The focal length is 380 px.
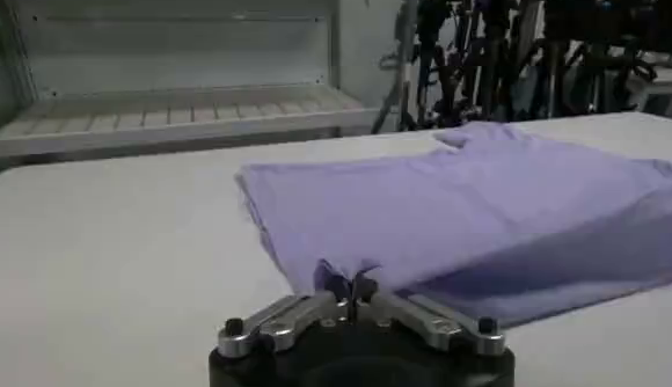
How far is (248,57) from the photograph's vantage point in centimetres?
121.7

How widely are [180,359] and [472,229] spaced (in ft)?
0.92

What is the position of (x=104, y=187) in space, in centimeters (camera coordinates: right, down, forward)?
(-27.6, -0.8, 44.6)

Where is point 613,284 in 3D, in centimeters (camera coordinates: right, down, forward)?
(22.2, 7.3, 31.0)

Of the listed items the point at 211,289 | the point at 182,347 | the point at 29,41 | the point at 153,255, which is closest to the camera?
the point at 182,347

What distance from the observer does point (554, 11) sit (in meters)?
1.34

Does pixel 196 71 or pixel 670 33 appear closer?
pixel 196 71

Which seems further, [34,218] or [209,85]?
[209,85]

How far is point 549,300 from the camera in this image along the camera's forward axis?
0.29 meters

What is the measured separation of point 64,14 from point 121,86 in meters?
0.22

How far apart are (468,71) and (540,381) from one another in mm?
1191

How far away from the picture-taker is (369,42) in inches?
42.05

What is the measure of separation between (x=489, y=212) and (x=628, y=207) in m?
0.15

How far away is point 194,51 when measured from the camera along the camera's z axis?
115.1 centimetres

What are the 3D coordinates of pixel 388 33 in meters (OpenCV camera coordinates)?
(0.132, -0.405, 0.963)

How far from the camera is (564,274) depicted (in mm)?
313

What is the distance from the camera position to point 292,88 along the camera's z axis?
49.37 inches

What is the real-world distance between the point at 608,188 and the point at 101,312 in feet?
1.81

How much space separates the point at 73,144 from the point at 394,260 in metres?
0.81

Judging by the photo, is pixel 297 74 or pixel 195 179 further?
pixel 297 74

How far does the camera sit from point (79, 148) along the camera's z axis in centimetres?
82.0

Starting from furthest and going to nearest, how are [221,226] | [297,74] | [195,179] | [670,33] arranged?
1. [670,33]
2. [297,74]
3. [195,179]
4. [221,226]

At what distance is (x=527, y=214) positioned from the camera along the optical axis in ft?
1.35
